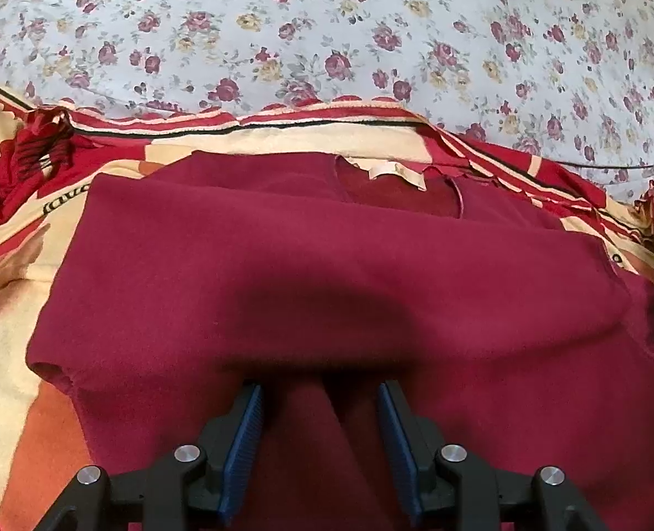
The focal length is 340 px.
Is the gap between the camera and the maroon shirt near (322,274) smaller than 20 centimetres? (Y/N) Y
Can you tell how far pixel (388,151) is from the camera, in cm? 30.1 centimetres
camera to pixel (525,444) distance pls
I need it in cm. 11.3 centimetres
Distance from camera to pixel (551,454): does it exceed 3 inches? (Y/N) Y
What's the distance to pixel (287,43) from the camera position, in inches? 11.1 inches
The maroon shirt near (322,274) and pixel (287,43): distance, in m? 0.263 metres
